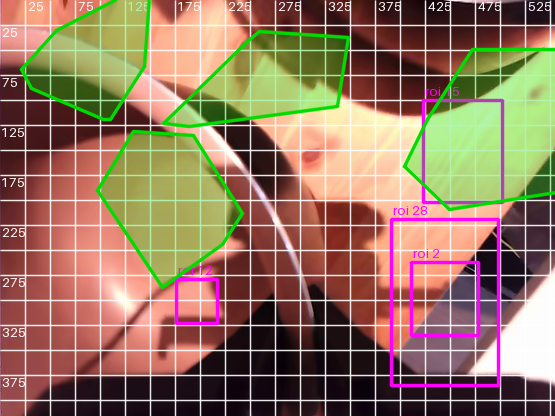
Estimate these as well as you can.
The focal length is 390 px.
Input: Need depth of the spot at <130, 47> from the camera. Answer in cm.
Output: 35
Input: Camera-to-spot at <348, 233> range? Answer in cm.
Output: 33
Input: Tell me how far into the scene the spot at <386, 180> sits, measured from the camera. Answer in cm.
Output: 32
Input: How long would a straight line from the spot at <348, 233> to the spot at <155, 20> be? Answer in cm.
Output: 25
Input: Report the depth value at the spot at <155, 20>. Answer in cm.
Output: 34
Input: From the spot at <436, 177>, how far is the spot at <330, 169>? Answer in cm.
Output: 8
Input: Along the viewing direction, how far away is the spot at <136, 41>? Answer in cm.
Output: 35
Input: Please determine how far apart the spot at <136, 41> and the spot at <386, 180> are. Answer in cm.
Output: 25
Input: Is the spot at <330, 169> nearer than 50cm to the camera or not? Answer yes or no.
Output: yes
